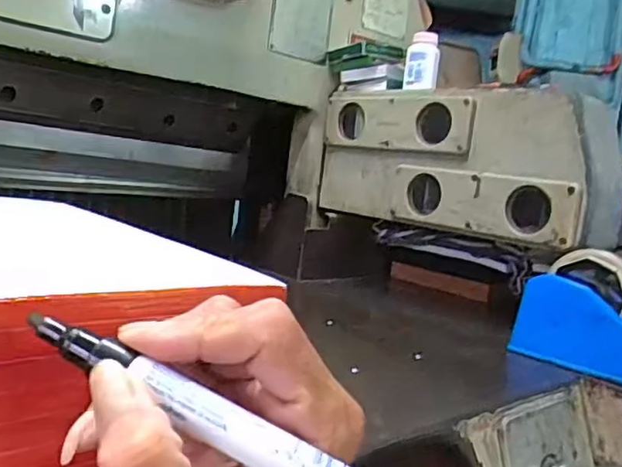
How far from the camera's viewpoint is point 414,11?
3.251 ft

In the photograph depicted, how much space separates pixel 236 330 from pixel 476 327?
2.353 feet

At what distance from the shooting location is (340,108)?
86.9 cm

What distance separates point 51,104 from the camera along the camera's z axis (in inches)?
28.03

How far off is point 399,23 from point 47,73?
0.54 metres

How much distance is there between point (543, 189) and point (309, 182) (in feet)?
1.18

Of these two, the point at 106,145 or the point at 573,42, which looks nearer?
the point at 106,145

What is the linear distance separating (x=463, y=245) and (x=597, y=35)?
45.56 inches

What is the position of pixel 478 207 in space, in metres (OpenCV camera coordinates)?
(0.191, -0.030, 0.707)

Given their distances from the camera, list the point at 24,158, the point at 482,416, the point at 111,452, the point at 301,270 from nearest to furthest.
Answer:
1. the point at 111,452
2. the point at 482,416
3. the point at 24,158
4. the point at 301,270

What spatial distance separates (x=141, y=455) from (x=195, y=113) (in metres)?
0.71

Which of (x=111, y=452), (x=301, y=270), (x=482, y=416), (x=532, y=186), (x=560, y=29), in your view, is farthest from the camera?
(x=560, y=29)

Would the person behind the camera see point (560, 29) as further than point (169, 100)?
Yes

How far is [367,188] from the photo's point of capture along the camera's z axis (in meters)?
0.84

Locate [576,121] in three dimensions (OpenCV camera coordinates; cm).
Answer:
(27.2, -11.5, 63.6)

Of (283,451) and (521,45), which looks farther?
(521,45)

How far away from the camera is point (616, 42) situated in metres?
1.74

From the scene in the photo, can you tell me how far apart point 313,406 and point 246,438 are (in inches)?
0.95

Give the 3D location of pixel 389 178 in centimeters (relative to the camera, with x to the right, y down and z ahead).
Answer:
(10.2, -7.2, 81.3)

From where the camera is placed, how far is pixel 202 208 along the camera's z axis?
43.11 inches

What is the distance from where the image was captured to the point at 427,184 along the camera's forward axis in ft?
2.51

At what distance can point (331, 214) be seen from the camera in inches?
35.20

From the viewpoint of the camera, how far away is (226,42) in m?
0.77
